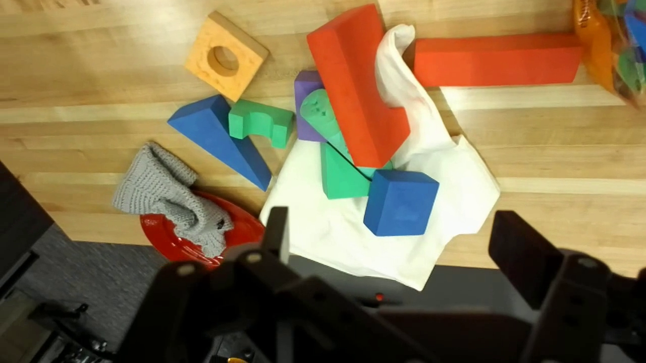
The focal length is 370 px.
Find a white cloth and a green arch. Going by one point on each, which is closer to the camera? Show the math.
White cloth: pixel (323, 227), depth ≈ 56.7 cm
Green arch: pixel (259, 118), depth ≈ 48.5 cm
Comparison: 48.5 < 56.7
Closer to the camera: green arch
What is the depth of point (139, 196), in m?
0.603
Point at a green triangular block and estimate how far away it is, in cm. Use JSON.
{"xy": [340, 174], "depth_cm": 46.9}
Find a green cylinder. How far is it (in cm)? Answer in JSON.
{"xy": [318, 108], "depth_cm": 38.6}
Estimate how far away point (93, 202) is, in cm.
72.0
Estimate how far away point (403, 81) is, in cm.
38.4
